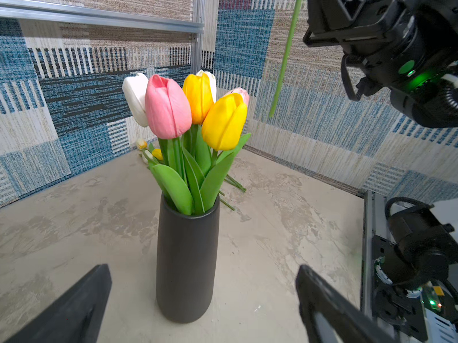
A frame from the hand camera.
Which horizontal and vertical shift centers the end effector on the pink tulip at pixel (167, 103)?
left: 2.3 centimetres / up: 6.3 centimetres
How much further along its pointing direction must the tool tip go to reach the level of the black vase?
approx. 9.4 centimetres
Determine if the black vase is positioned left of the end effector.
yes
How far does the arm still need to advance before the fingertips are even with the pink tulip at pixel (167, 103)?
approx. 8.2 centimetres
